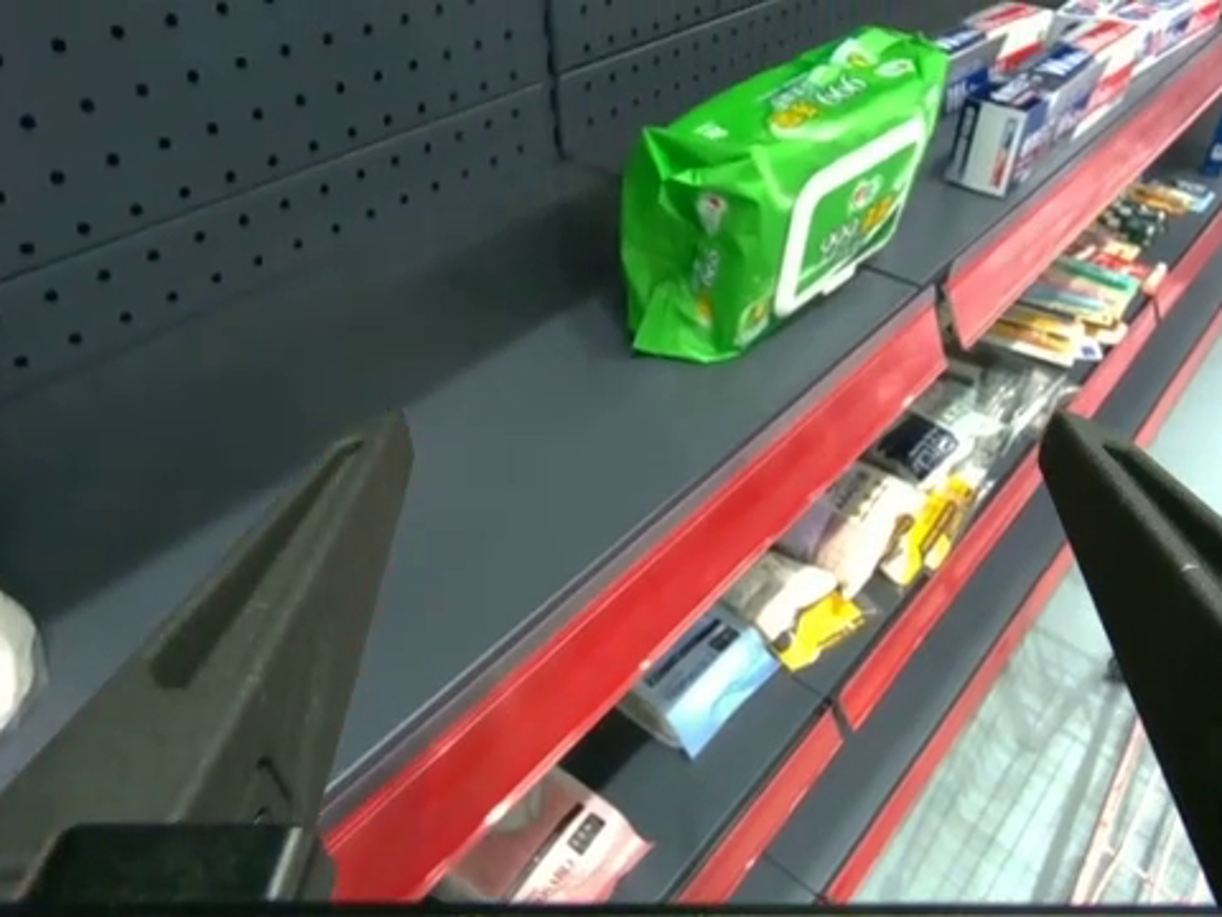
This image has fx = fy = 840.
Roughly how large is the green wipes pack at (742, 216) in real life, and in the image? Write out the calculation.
True span ≈ 18.1 cm
Opposite edges: (623, 274), (933, 125)
Span in the image = √((933 - 623)² + (274 - 125)²) = 344 px
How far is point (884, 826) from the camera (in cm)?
106.9
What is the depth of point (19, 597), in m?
0.32
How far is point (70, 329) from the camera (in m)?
0.42
